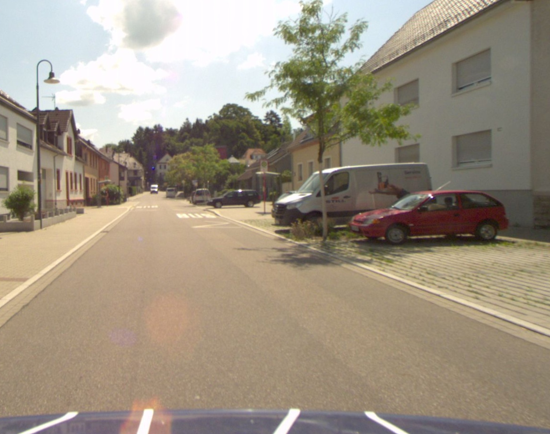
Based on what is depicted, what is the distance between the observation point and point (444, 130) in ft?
65.3

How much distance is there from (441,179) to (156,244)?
12.5 meters

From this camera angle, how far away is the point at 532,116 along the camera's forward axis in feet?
52.5

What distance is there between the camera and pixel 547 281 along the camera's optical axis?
924 cm

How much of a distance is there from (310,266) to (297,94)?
4996mm

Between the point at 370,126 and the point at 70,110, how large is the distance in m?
32.3

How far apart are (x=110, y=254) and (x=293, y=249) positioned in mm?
5185

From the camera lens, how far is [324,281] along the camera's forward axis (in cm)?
858

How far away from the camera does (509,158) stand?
16.9 meters

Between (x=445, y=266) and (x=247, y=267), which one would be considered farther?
(x=445, y=266)

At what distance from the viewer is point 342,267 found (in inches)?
403

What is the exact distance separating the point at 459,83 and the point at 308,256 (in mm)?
11371

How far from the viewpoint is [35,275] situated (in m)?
7.89

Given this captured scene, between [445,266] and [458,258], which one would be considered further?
[458,258]

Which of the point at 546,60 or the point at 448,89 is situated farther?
the point at 448,89

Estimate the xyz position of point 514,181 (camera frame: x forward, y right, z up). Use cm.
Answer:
(1676, 721, 121)

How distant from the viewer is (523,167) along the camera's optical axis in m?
16.4

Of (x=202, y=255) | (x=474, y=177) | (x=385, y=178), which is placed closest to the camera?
(x=202, y=255)

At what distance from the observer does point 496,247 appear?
13.5 meters

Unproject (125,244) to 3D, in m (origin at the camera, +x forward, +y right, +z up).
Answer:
(12.92, -4.74, -0.89)

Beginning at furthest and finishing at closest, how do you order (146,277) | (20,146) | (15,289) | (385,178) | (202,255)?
1. (20,146)
2. (385,178)
3. (202,255)
4. (146,277)
5. (15,289)

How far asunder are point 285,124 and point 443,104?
281 inches

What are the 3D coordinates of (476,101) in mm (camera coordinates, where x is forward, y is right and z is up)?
(18116, 6755, 4226)
